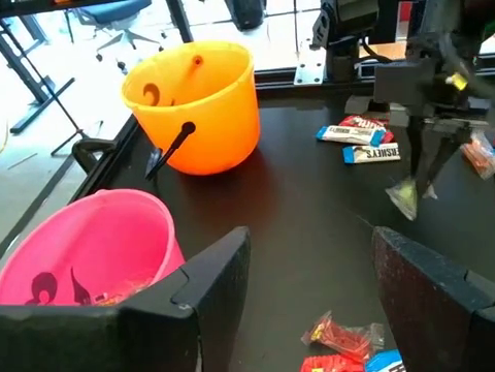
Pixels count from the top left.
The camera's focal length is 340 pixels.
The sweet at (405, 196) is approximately 2.5 cm in width.
